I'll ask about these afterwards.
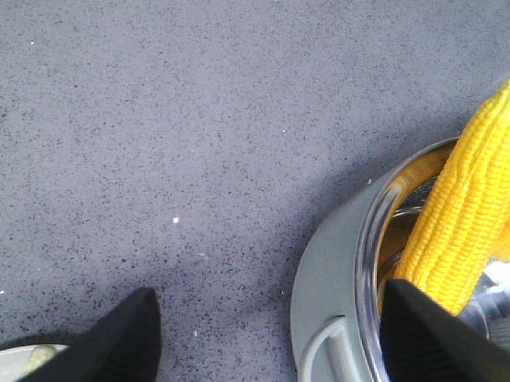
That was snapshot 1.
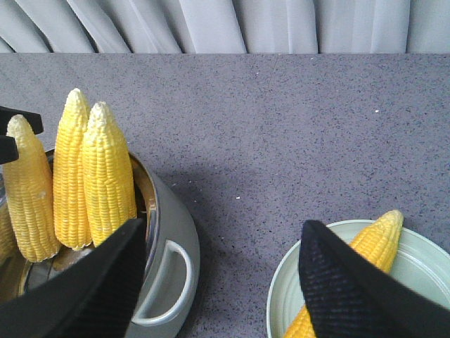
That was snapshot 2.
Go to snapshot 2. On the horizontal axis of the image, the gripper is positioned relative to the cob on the right.
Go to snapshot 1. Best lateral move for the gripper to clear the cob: left.
